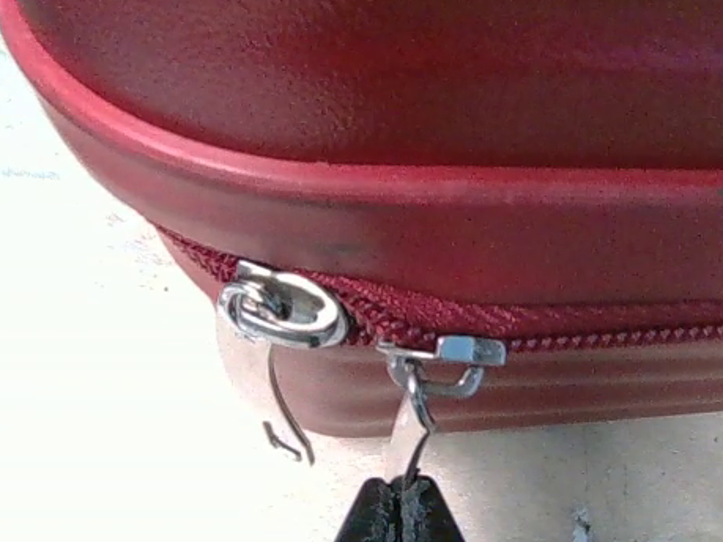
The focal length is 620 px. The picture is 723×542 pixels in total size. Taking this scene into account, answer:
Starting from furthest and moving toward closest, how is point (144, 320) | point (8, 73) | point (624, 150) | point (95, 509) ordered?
point (8, 73) → point (144, 320) → point (95, 509) → point (624, 150)

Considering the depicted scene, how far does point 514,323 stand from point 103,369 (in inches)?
5.82

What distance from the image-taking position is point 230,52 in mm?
67

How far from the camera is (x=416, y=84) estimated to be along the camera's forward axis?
69 mm

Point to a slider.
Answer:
(452,355)

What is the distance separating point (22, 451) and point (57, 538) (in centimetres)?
2.9

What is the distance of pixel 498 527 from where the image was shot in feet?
0.57

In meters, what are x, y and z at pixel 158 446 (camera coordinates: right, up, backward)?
(-0.061, -0.053, -0.185)

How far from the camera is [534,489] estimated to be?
0.18 metres

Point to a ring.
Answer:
(282,312)

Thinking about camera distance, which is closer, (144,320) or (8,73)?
(144,320)

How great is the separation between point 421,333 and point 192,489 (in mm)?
116

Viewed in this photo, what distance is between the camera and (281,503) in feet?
0.58

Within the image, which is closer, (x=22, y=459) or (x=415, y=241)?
(x=415, y=241)

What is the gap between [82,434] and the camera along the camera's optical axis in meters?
0.19

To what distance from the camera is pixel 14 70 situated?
0.26 m

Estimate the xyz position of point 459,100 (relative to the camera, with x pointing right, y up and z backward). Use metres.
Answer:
(0.011, 0.019, -0.071)

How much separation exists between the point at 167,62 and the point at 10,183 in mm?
197

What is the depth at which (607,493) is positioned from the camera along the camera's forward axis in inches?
7.04
